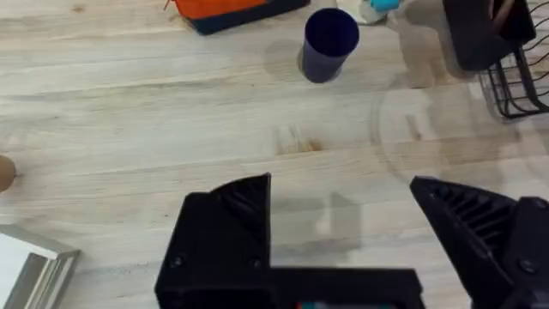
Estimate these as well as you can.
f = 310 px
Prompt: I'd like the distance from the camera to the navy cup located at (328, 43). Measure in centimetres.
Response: 49.8 centimetres.

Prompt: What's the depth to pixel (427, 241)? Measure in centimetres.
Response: 48.1 centimetres.

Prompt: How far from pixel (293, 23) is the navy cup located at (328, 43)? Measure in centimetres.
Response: 8.6 centimetres.

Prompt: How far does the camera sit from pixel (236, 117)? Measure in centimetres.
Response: 50.5 centimetres.

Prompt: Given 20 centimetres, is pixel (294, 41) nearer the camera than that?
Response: No.

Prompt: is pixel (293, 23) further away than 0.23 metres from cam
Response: Yes.

